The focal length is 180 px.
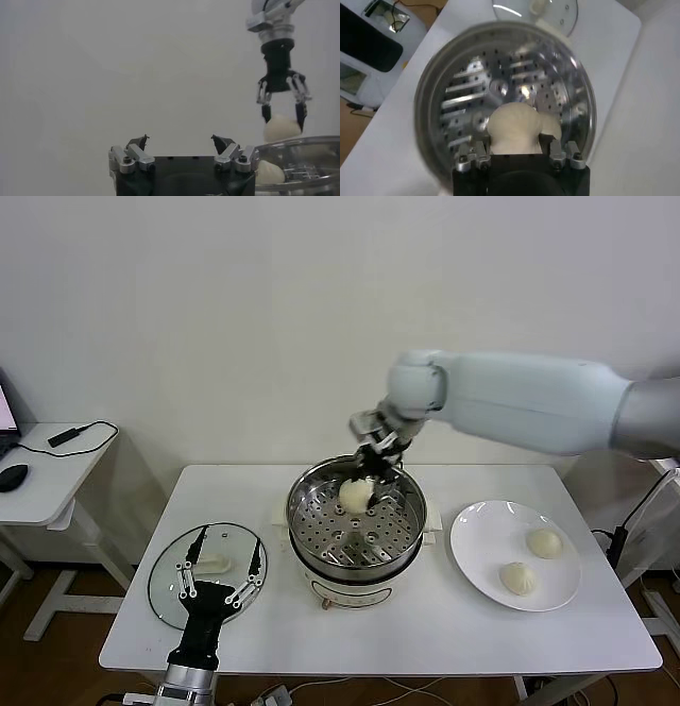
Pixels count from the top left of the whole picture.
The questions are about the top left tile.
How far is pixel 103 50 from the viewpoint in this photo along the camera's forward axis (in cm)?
58.1

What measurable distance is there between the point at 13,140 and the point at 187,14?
0.700 m

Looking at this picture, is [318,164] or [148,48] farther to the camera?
[148,48]

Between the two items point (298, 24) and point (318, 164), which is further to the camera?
point (298, 24)

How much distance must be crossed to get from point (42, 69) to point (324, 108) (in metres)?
1.057

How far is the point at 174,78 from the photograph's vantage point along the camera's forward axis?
2.050ft

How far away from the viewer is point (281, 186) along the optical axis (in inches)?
9.77

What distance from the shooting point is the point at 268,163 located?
41.8cm

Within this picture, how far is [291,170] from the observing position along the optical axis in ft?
1.428

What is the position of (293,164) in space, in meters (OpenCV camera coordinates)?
(0.312, 0.165, 0.438)

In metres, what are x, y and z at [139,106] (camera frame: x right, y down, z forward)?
(-0.106, 0.027, 0.592)

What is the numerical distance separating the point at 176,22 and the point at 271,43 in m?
0.366

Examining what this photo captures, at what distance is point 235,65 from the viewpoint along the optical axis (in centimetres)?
67.1

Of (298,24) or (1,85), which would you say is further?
(298,24)

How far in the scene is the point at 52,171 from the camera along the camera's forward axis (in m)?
0.533

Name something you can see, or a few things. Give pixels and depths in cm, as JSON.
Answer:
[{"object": "baozi", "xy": [282, 129], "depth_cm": 34.7}]

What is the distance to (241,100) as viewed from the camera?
671mm

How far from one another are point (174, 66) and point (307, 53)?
57.9 cm
